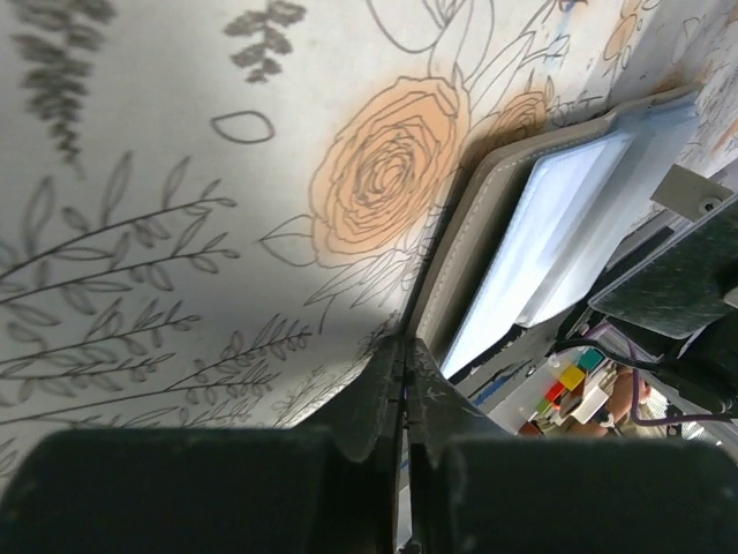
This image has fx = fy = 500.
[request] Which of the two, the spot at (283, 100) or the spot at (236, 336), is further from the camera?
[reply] spot at (236, 336)
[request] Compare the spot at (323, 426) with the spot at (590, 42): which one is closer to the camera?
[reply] spot at (323, 426)
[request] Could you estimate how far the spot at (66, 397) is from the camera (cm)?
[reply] 7.5
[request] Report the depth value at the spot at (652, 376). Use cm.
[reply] 42.2
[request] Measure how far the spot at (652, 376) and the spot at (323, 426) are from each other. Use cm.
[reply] 43.4
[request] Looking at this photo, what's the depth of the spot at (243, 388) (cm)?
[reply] 10.7
